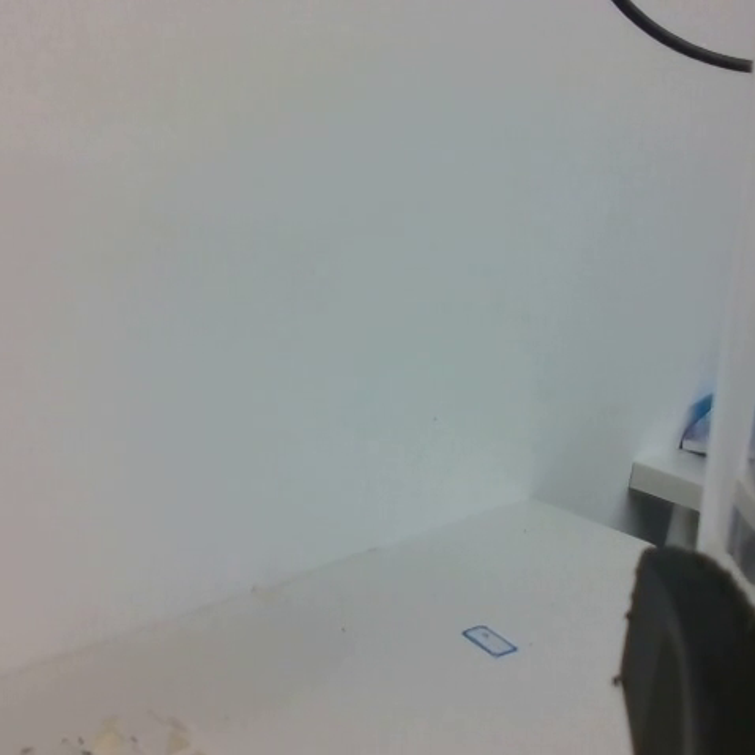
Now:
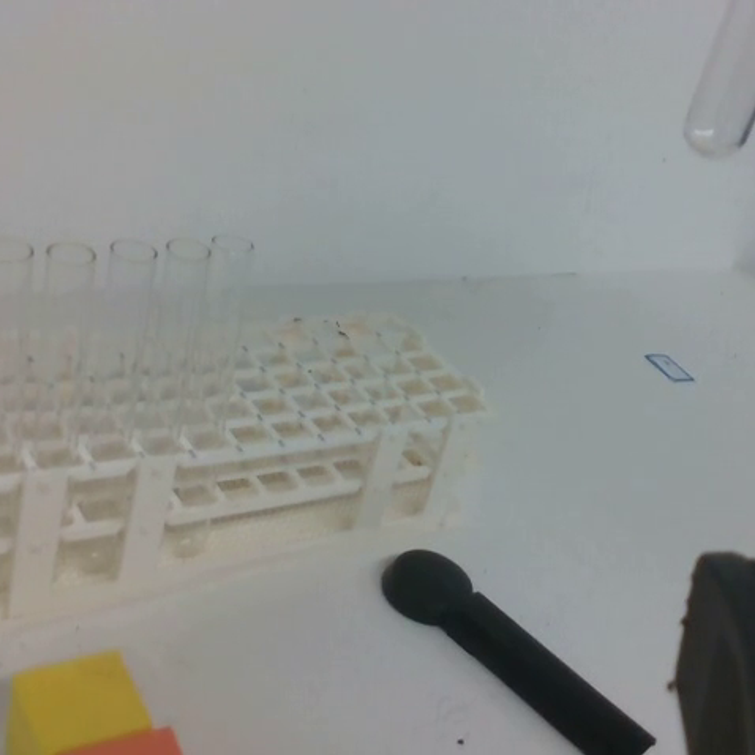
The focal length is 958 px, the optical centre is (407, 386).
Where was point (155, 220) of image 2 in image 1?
out of view
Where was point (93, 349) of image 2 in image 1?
out of view
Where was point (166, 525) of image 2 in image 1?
out of view
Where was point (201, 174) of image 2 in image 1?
out of view
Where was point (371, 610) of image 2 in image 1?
out of view
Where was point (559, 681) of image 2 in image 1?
out of view
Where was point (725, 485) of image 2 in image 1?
out of view
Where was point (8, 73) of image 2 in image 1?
out of view
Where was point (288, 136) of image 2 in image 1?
out of view
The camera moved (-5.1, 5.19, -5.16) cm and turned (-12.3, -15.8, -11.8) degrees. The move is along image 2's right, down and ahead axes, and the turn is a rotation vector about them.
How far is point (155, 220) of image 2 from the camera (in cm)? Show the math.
Match in image 1: out of view, so can't triangulate
Depth ≈ 66.7 cm
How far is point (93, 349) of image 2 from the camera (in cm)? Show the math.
Match in image 1: out of view, so can't triangulate
Depth ≈ 41.2 cm
